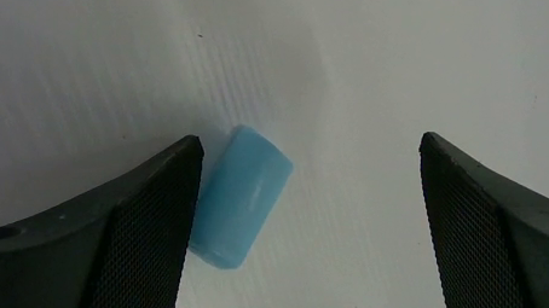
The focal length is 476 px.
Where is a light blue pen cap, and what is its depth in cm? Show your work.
Position in the image: (238, 196)
Opposite edges: (201, 258), (266, 139)
Span in pixels = √((266 - 201)² + (258 - 139)²) = 136 px
Physical span ≈ 4.0 cm
Distance = focal length · physical span / span in pixels = 476 · 4.0 / 136 = 14.0 cm
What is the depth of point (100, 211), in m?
0.09
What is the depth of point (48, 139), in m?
0.12
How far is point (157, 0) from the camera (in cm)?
14.0
